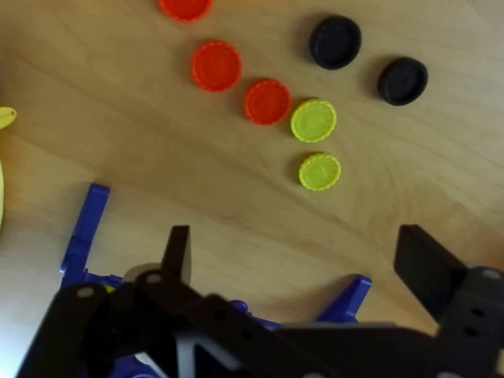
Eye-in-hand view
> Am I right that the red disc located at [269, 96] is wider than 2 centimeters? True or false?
True.
